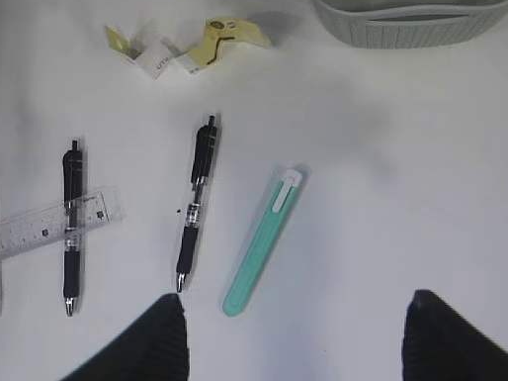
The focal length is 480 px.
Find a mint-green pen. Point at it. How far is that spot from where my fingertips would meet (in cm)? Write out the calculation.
Where the fingertips would meet: at (291, 307), depth ≈ 12.1 cm
Mint-green pen: at (285, 196), depth ≈ 38.2 cm
Ahead = object depth - fingertip depth = 38.2 - 12.1 = 26.1 cm
Right of the fingertips ≈ -0.7 cm
Down from the fingertips ≈ -3.2 cm
Straight-line distance = √(ahead² + right² + down²) = √(26.1² + (-0.7)² + (-3.2)²) = 26.3 cm
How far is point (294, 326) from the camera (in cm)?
38.7
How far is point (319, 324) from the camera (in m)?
0.384
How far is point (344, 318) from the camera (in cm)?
38.2
